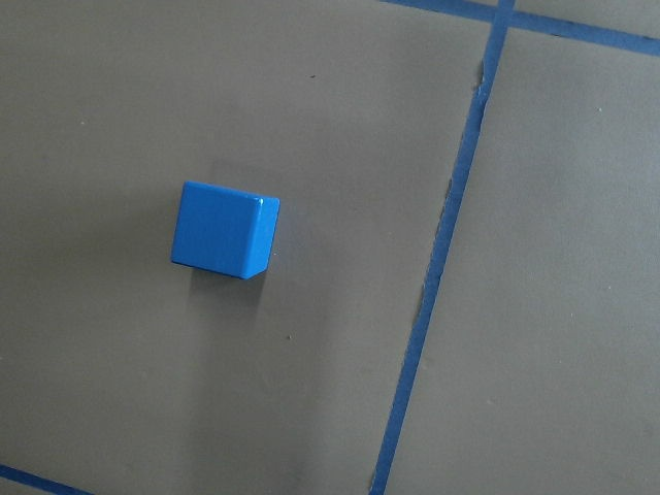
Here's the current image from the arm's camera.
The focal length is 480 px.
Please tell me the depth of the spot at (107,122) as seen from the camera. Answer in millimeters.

334 mm

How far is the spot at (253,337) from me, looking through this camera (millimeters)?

334 mm

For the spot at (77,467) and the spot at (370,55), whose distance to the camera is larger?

The spot at (77,467)

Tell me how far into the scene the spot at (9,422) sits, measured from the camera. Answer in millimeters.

361 mm

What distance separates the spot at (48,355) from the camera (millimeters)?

352 mm

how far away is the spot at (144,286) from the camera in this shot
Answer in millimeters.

340 mm

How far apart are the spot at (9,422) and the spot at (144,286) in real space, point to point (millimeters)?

155 mm

